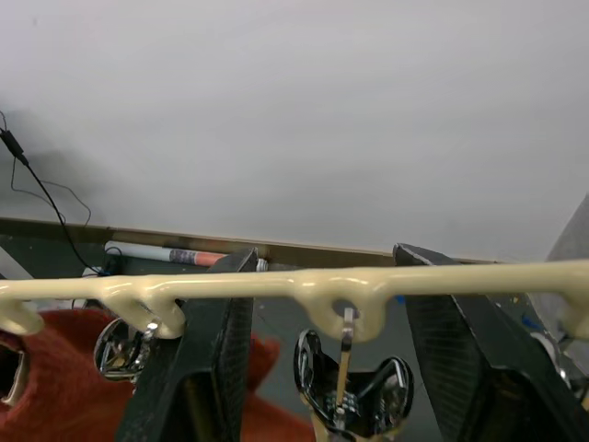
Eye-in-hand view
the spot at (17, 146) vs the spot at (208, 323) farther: The spot at (17, 146)
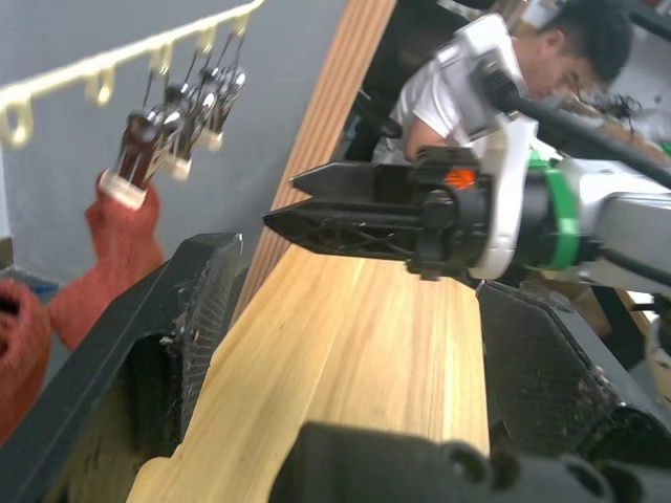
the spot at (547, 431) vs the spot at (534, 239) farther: The spot at (534, 239)
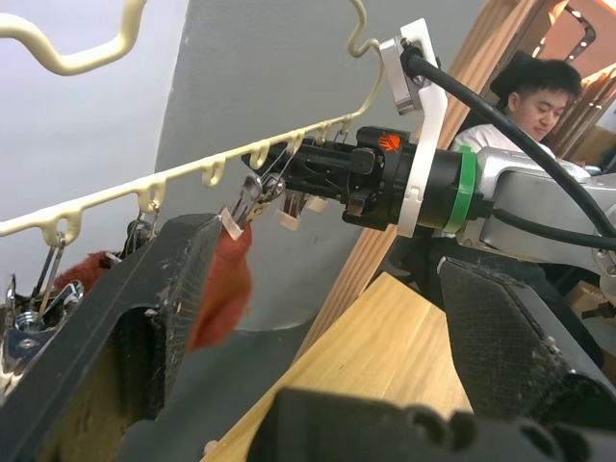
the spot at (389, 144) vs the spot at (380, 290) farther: The spot at (380, 290)
